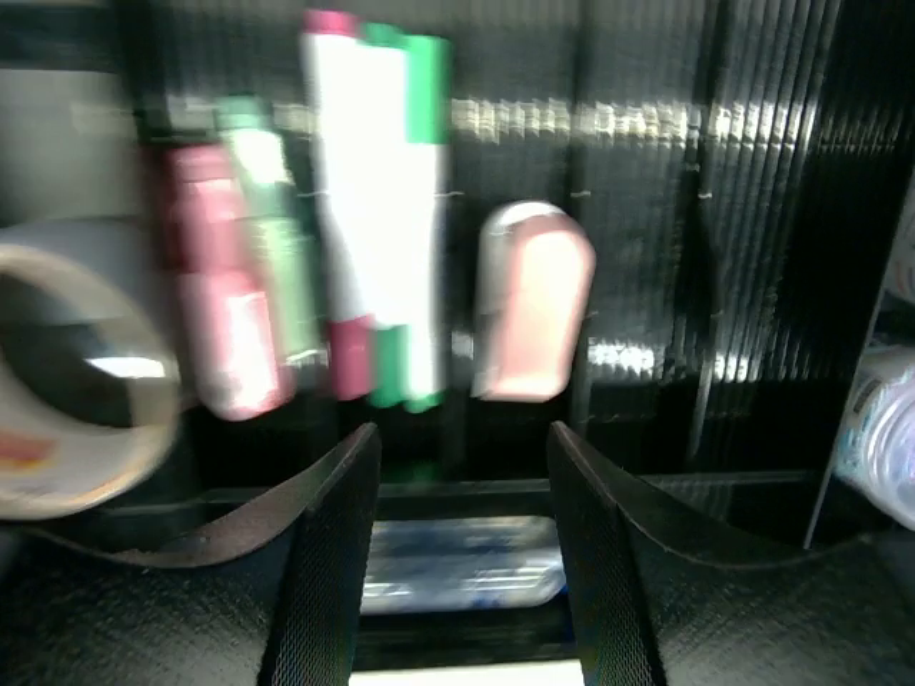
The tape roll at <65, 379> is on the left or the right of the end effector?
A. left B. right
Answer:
A
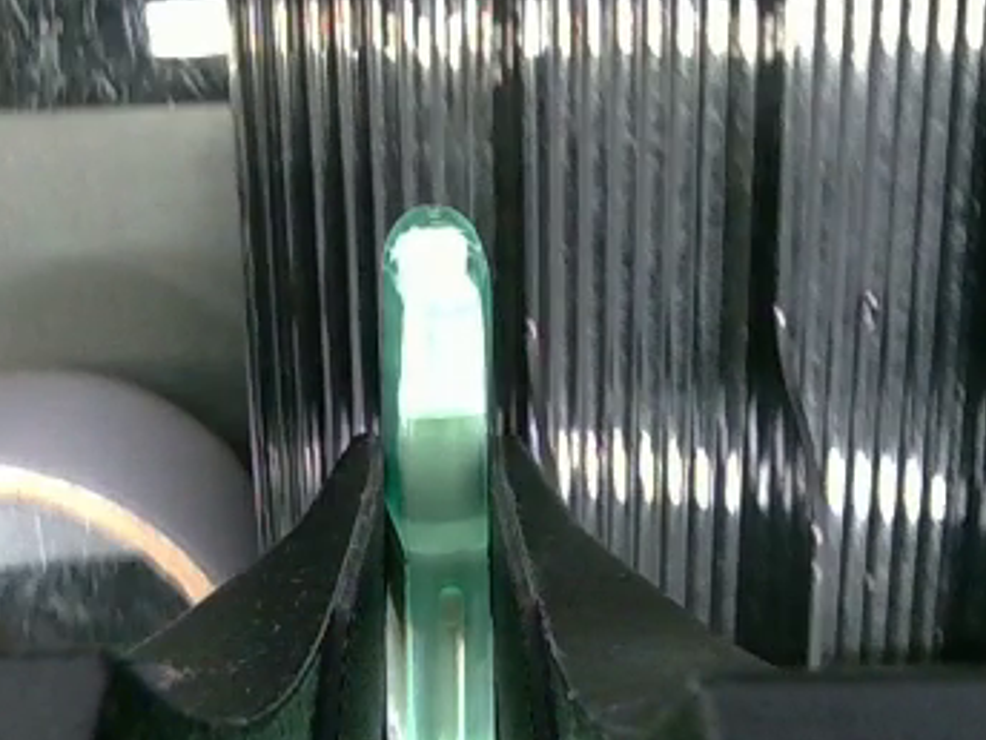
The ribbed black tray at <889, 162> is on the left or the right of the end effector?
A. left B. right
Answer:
B
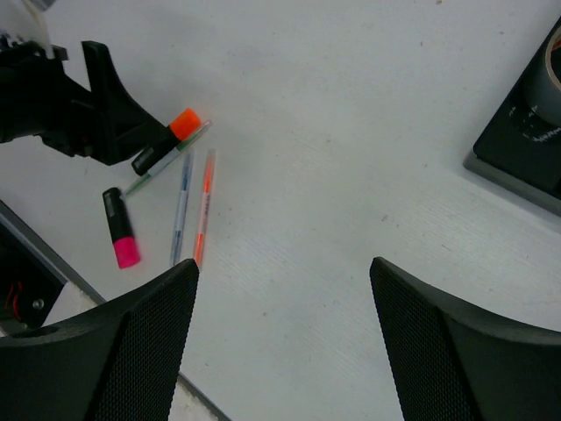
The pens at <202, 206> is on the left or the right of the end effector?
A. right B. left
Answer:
B
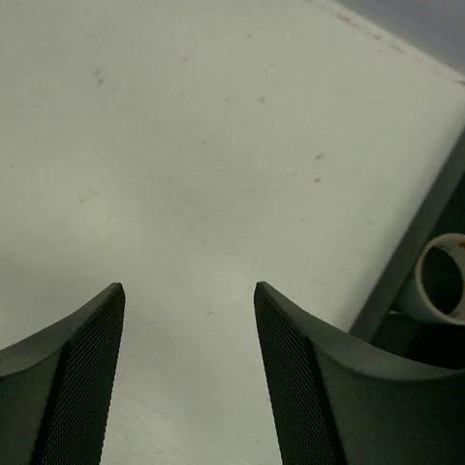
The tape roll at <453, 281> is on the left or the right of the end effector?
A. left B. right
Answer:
B
